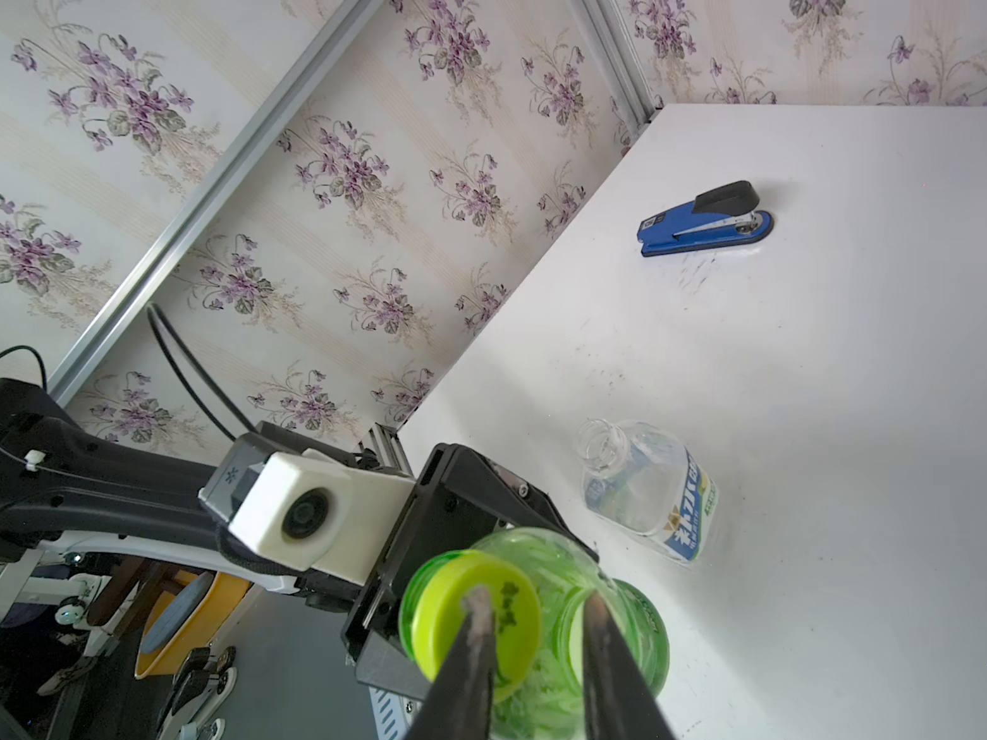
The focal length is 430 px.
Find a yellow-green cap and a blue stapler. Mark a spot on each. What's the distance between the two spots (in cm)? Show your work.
Yellow-green cap: pixel (472, 570), depth ≈ 10.0 cm
Blue stapler: pixel (721, 219), depth ≈ 48.4 cm
Difference across the image ≈ 31.2 cm
Depth difference = 48.4 − 10.0 = 38.4 cm
Straight-line distance = √(difference across the image² + depth difference²) = √(31.2² + 38.4²) = 49.5 cm
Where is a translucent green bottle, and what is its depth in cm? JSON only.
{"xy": [518, 575], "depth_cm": 10.7}
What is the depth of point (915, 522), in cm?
29.5
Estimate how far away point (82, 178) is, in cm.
48.7
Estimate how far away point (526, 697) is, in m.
0.120
